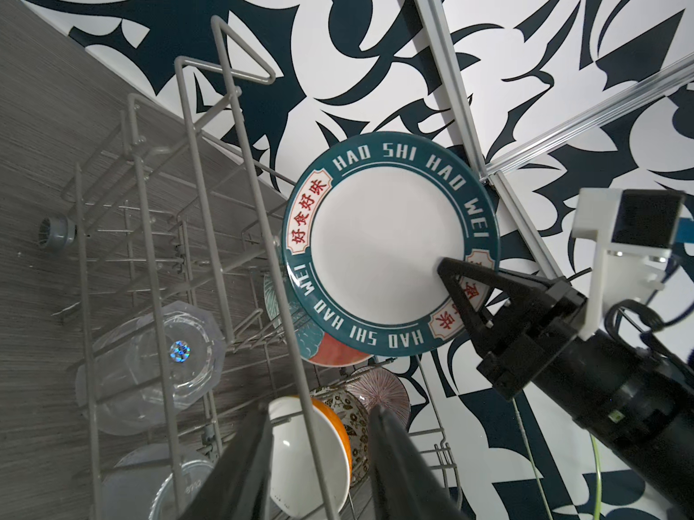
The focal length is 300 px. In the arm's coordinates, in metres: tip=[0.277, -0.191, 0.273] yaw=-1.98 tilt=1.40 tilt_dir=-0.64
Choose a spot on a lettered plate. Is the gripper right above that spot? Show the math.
Lettered plate: at (389, 208)
Spot straight below the gripper: (1, 519)
Gap right in the image ~ 0.094 m
Gap up in the image ~ 0.211 m
Image right, in the arm's axes = (cos(yaw), sin(yaw)) = (cos(-1.98), sin(-1.98)) = (-0.398, -0.917)
Image up, in the arm's axes = (-sin(yaw), cos(yaw)) = (0.917, -0.398)
Move = gap right * image right + gap up * image up = 0.094 * (-0.398, -0.917) + 0.211 * (0.917, -0.398) = (0.156, -0.170) m
New position = tip + move = (0.277, -0.191) + (0.156, -0.170) = (0.433, -0.361) m
Length of the move = sqrt(0.156**2 + (-0.170)**2) = 0.231 m
Lined up (within 0.02 m)? 0.231 >= 0.02, so no
